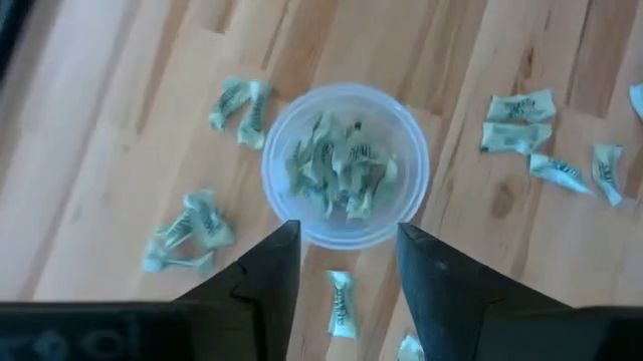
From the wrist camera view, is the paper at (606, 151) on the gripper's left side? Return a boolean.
False

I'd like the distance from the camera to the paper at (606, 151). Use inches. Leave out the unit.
11.3

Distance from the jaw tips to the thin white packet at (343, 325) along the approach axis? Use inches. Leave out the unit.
4.9

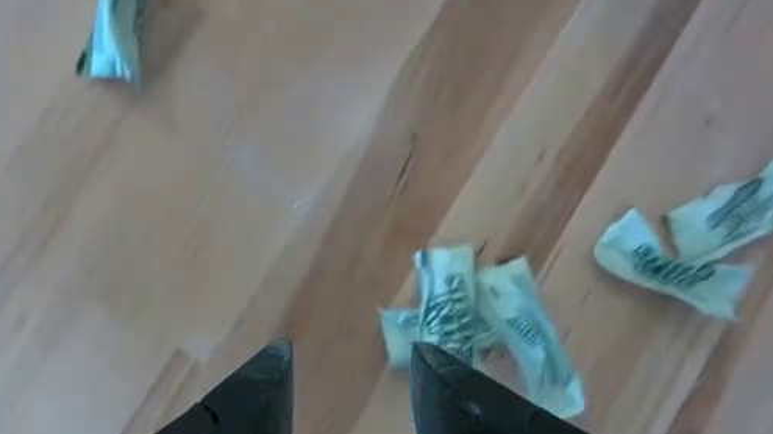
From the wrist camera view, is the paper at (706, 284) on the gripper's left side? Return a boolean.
False

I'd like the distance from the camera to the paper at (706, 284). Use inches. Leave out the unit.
7.9

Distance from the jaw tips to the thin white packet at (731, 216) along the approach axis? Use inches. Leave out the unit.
4.1

